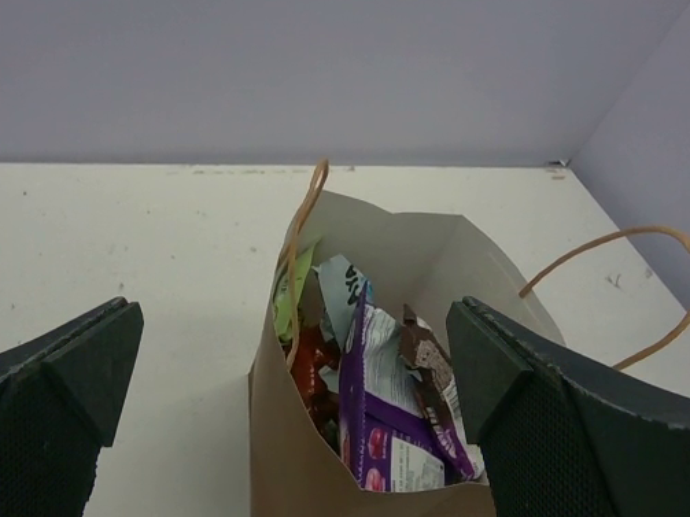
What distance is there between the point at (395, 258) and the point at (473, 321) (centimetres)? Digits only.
26.2
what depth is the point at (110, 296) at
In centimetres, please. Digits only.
56.5
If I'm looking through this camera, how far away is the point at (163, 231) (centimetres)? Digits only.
64.3
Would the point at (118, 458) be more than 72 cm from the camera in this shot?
Nope
